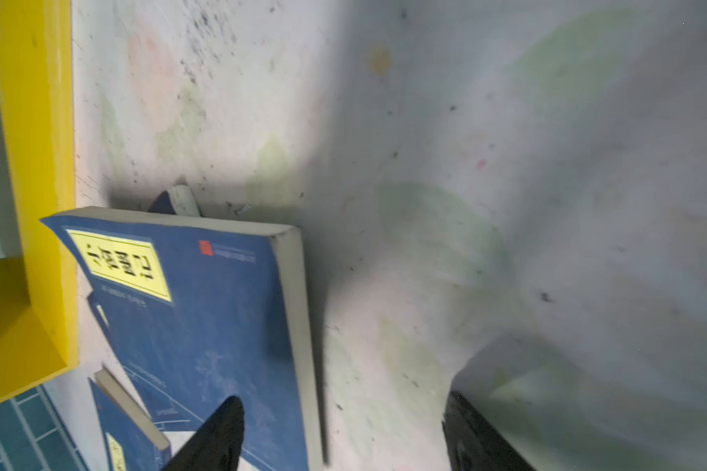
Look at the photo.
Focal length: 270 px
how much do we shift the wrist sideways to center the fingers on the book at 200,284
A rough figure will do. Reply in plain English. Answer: Centering the tool tip on the book at 200,284 calls for a sideways translation of 6cm to the left.
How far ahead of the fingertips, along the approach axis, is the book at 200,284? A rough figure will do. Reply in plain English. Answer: The fingertips would draw even with the book at 200,284 after a forward move of 4cm.
